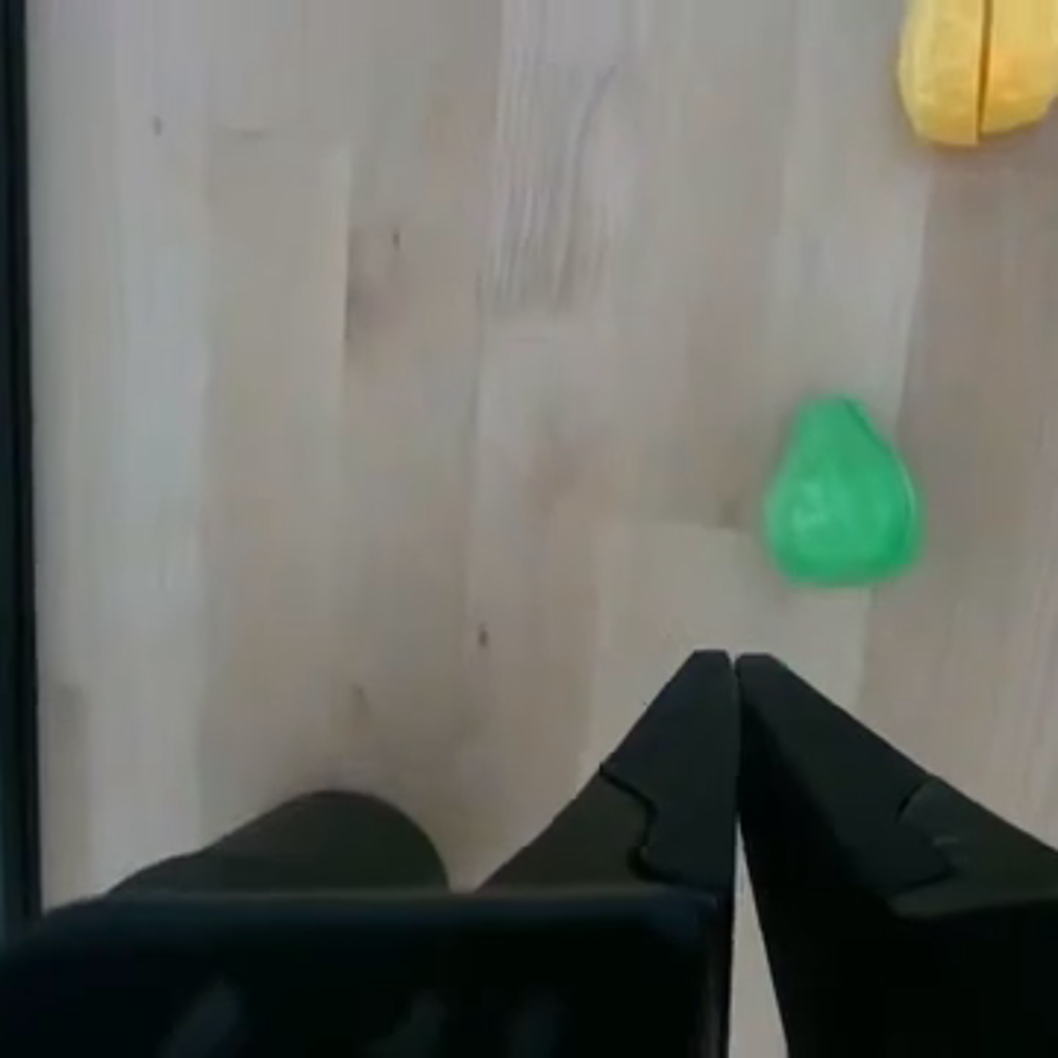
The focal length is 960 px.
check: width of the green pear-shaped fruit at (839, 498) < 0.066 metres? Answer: Yes.
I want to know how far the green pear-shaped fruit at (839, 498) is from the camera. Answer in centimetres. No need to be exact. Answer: 28
